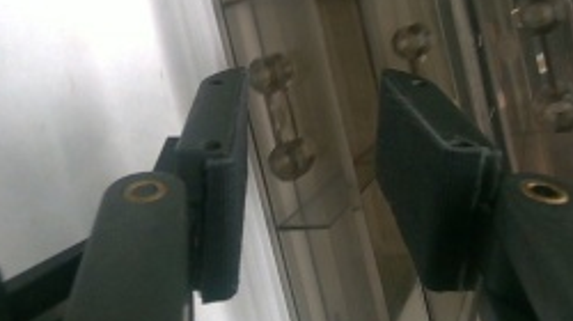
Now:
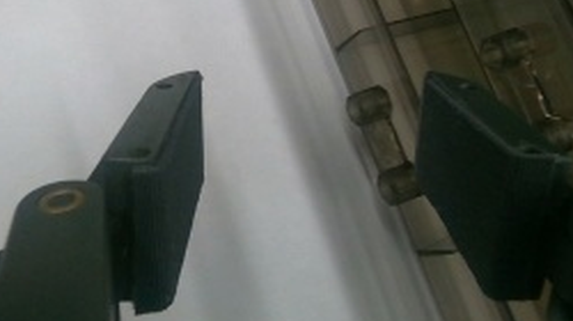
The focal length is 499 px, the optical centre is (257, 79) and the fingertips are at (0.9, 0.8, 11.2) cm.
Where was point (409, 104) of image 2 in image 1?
[306, 76]
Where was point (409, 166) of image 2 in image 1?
[301, 142]
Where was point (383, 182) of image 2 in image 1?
[281, 156]
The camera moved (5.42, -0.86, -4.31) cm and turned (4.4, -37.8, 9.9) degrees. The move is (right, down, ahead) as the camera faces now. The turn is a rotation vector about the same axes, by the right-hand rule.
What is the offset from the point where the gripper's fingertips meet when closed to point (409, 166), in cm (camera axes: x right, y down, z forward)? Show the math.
In image 1: (301, 142)
Lens distortion: small
Without the rotation = (301, 142) rotated by (-4.4, 37.8, -9.9) degrees = (744, 165)
Shift in x = 744 - 409 = 335 px
Pixels from centre = 744 - 257 = 487 px
Depth = (focal length * move right - pixels from centre * move ahead) / shift = (499 * 5.42 - 487 * (-4.31)) / 335 = (2704.58 - (-2098.97)) / 335 = 4803.55 / 335 = 14.3 cm
Right of the camera = (x - centre x) * depth / focal length = (409 - 257) * 14.3 / 499 = 4.4 cm
Down from the camera = (y - centre y) * depth / focal length = (166 - 79) * 14.3 / 499 = 2.5 cm
From the fingertips = (right, down, depth) - fingertips = (4.4, 2.5, 14.3) - (0.9, 0.8, 11.2) = (3.5, 1.7, 3.1) cm
Between the fingers? no
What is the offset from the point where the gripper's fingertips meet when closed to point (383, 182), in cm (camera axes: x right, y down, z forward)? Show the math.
In image 1: (281, 156)
Lens distortion: small
Without the rotation = (281, 156) rotated by (-4.4, 37.8, -9.9) degrees = (712, 186)
Shift in x = 712 - 383 = 329 px
Pixels from centre = 712 - 257 = 455 px
Depth = (focal length * move right - pixels from centre * move ahead) / shift = (499 * 5.42 - 455 * (-4.31)) / 329 = (2704.58 - (-1961.05)) / 329 = 4665.63 / 329 = 14.2 cm
Right of the camera = (x - centre x) * depth / focal length = (383 - 257) * 14.2 / 499 = 3.6 cm
Down from the camera = (y - centre y) * depth / focal length = (182 - 79) * 14.2 / 499 = 2.9 cm
From the fingertips = (right, down, depth) - fingertips = (3.6, 2.9, 14.2) - (0.9, 0.8, 11.2) = (2.7, 2.1, 3.0) cm
Between the fingers? no
